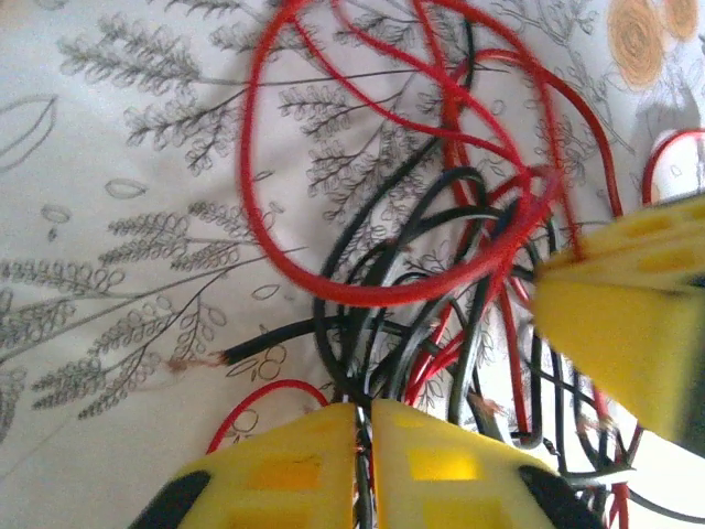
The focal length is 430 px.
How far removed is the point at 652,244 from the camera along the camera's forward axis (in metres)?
0.096

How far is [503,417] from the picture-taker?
0.462ft

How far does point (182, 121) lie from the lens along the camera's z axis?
92 mm

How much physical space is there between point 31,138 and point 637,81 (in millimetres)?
209

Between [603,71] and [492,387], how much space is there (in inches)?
5.05

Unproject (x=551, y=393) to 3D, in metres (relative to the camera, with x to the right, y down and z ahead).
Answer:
(0.068, 0.045, 0.149)

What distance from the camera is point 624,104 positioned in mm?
172

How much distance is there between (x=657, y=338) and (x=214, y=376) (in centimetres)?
9.1

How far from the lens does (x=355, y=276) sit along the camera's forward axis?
0.372 feet

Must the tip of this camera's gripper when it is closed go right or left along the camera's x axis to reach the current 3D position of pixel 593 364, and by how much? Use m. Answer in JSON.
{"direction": "right", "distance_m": 0.052}

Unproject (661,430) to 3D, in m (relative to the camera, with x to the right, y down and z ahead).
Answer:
(0.061, 0.033, 0.085)

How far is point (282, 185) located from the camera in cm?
10.4

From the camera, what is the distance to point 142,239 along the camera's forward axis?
0.089m

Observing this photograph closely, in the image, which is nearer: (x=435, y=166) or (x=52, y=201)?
(x=52, y=201)

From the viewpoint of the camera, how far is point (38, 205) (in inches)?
3.17

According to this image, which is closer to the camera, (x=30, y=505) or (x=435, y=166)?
(x=30, y=505)

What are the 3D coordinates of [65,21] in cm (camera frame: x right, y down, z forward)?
(-5.6, -4.7, 8.2)

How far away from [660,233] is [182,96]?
0.372 ft

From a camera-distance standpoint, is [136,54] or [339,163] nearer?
[136,54]

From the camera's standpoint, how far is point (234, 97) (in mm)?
98

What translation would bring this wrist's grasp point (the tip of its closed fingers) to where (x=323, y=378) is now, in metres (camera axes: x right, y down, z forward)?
(-0.010, -0.005, 0.017)

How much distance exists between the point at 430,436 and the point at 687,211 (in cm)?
8.6

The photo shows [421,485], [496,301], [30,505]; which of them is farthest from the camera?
[496,301]

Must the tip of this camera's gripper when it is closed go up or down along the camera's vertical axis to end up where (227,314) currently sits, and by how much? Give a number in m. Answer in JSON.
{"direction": "up", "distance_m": 0.023}

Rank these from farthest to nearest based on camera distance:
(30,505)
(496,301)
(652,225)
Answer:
(496,301) → (652,225) → (30,505)

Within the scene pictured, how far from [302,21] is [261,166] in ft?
0.125

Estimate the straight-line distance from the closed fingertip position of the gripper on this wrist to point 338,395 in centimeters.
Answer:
1.6
